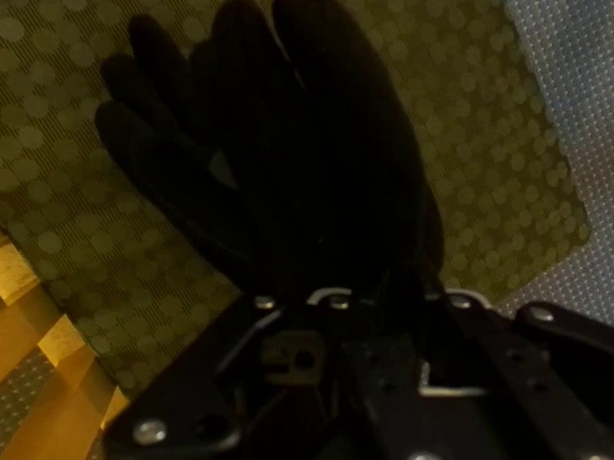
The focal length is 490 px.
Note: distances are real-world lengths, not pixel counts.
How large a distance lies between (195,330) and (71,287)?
0.085 m

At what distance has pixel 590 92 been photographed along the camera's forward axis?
1.186 m

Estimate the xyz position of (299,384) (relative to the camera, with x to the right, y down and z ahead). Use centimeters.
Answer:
(-0.2, 3.8, 12.0)

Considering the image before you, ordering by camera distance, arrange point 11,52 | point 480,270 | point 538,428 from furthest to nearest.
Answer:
1. point 480,270
2. point 11,52
3. point 538,428

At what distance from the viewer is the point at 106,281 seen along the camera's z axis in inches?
12.77

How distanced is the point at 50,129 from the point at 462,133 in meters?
0.285

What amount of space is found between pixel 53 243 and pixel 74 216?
2.2 cm

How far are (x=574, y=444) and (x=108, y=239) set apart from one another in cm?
30.1

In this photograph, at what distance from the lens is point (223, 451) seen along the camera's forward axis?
85 mm

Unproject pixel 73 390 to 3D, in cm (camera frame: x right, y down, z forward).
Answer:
(-13.9, 9.6, 29.4)

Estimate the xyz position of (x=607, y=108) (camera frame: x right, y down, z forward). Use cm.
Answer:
(72.9, -29.4, 120.3)

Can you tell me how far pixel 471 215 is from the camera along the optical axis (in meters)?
0.389

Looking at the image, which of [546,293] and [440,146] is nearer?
[440,146]

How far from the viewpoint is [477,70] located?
375mm

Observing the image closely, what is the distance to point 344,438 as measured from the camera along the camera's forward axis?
8.5 centimetres

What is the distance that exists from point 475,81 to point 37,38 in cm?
29.9

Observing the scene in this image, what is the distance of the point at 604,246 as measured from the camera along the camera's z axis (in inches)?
49.17

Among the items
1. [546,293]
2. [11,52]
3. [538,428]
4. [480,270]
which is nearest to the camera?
[538,428]

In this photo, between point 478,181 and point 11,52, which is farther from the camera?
point 478,181

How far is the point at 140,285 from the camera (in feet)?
1.080

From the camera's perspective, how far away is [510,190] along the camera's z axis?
395 millimetres

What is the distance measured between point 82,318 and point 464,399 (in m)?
0.294

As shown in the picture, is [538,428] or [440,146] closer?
[538,428]
